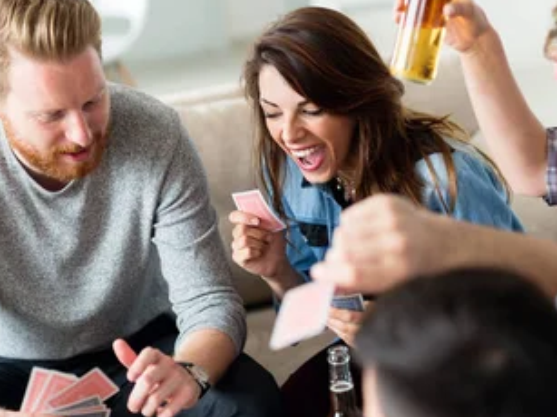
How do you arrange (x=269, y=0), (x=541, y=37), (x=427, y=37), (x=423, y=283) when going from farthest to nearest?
(x=269, y=0), (x=541, y=37), (x=427, y=37), (x=423, y=283)

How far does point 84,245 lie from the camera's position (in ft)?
9.14

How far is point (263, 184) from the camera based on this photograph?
2.92 m

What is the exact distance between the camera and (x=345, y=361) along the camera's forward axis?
2131 mm

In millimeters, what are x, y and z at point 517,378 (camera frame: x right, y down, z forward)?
(217, 153, 1196)

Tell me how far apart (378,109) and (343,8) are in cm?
270

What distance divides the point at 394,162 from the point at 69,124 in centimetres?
64

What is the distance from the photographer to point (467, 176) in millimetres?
2567

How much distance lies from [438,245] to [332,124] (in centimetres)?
118

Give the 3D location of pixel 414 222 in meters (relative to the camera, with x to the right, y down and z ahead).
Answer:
(0.15, 0.01, 1.45)

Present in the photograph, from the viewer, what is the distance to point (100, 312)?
2.80 m

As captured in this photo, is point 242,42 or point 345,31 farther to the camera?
point 242,42

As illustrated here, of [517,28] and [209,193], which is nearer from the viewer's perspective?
[209,193]

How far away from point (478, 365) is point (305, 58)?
1.47m

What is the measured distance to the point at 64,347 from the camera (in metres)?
2.81

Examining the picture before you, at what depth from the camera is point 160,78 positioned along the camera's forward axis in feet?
19.2

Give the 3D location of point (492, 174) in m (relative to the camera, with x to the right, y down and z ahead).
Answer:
(0.43, -0.07, 2.68)

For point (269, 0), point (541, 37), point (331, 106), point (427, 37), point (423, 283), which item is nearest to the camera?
point (423, 283)

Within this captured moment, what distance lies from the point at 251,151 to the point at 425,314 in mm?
1849

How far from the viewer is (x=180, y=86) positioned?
5.81 meters

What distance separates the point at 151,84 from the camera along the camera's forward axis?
5.82 metres

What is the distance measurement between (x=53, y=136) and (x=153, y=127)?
0.81 feet

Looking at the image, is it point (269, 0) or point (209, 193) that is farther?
point (269, 0)
